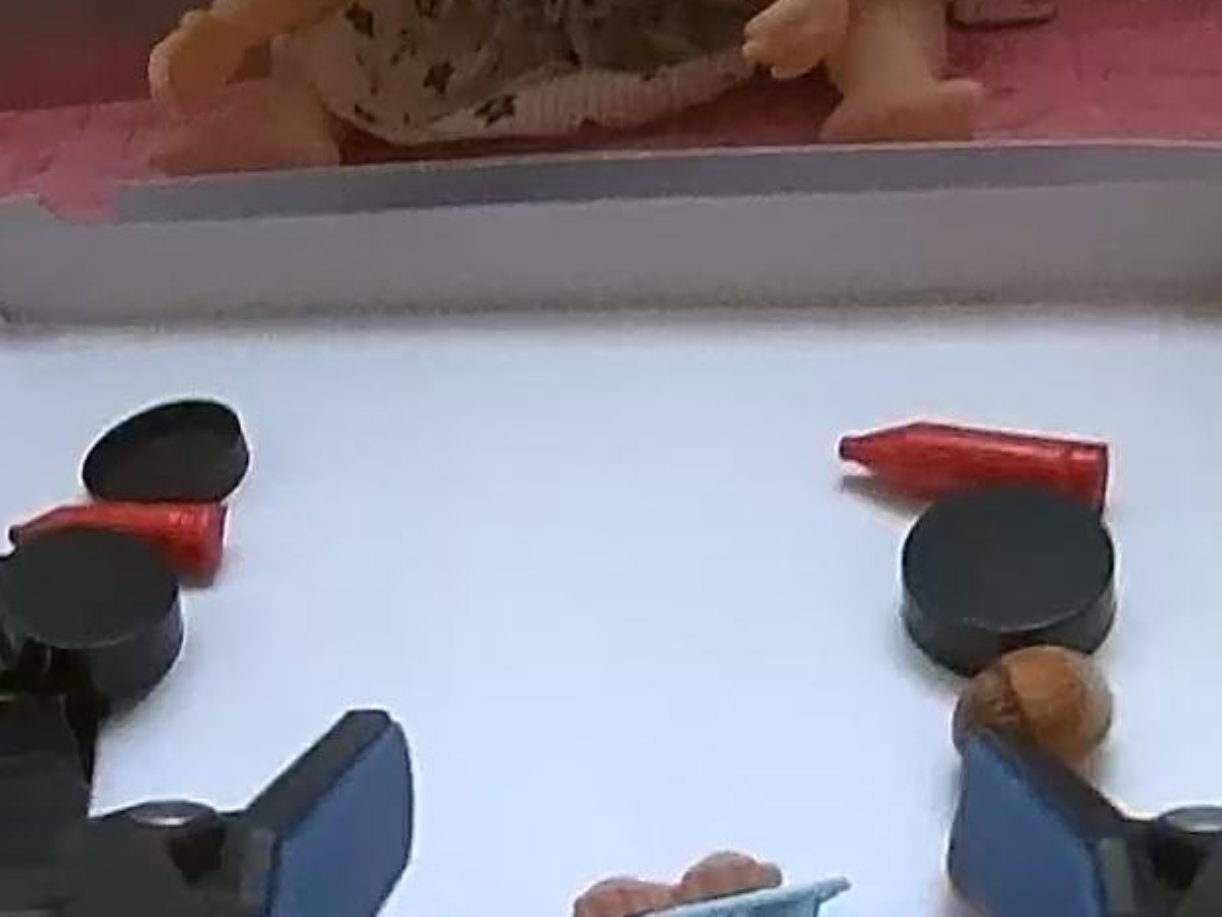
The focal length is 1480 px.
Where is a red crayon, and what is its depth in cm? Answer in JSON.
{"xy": [909, 456], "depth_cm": 24.6}
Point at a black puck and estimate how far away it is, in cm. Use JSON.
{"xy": [1008, 570], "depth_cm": 21.8}
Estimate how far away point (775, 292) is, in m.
0.295
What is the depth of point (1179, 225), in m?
0.271
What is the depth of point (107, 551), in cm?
24.3
